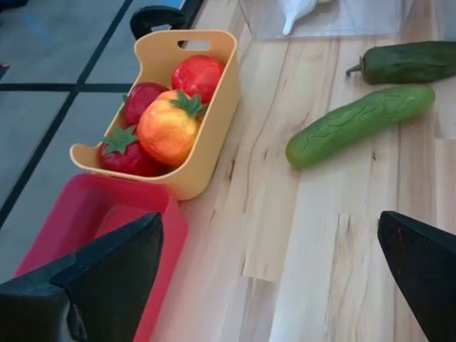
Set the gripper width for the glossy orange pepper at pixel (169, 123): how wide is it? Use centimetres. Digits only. 5.7
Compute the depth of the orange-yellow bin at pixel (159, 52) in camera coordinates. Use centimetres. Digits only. 40.6
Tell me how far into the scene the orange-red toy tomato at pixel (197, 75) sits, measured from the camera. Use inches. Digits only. 14.2
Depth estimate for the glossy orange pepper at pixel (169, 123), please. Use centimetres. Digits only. 29.6
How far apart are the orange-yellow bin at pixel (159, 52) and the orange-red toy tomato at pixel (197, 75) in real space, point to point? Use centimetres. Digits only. 8.6
